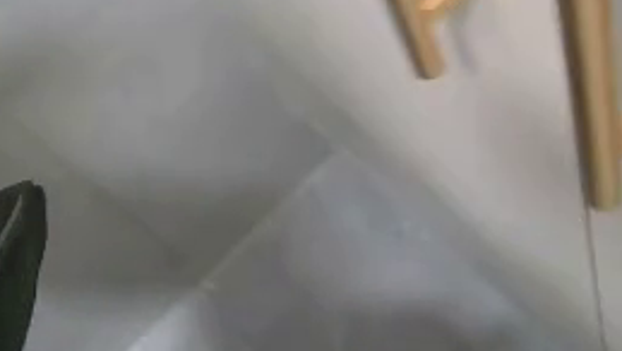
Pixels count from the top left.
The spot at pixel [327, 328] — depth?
I'd say 912 mm.
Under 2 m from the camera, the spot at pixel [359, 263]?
yes
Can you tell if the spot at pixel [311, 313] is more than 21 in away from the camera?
yes
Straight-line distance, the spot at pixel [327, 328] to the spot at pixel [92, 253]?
The distance is about 283 mm.
